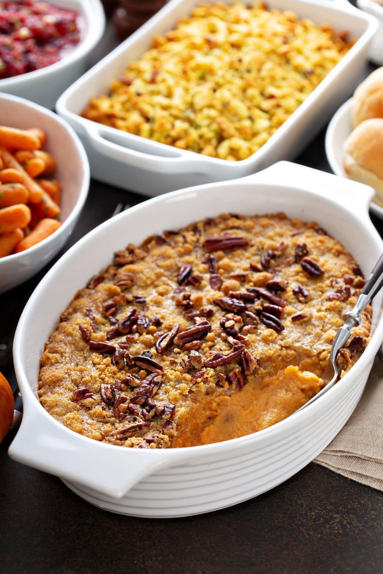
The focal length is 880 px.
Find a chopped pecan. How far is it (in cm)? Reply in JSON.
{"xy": [224, 243], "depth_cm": 62.4}
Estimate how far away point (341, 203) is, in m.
0.620
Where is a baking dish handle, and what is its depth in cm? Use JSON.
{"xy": [80, 455], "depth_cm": 47.8}
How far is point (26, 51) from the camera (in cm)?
79.1
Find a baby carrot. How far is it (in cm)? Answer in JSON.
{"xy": [38, 233], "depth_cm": 62.9}
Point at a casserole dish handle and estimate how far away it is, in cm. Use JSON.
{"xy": [319, 185], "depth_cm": 63.2}
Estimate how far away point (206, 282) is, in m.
0.605
